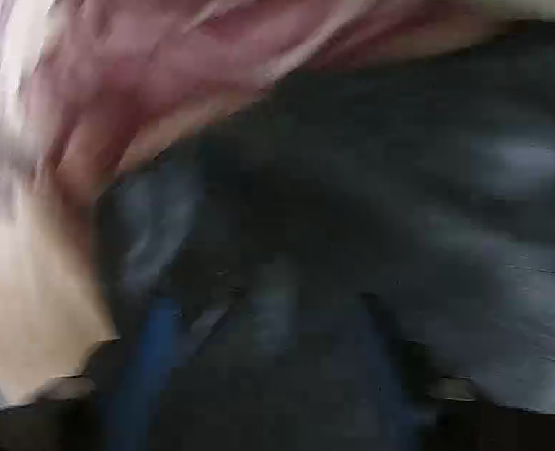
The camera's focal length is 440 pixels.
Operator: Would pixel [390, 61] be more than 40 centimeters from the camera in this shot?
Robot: no
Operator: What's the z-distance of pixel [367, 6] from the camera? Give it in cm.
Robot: Looks like 19.7 centimeters.
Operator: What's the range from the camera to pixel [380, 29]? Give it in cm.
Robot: 19.5 centimeters, roughly.
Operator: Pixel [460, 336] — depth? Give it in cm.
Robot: Roughly 18.8 centimeters from the viewpoint.
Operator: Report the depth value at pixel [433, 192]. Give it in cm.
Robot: Looks like 18.8 centimeters.
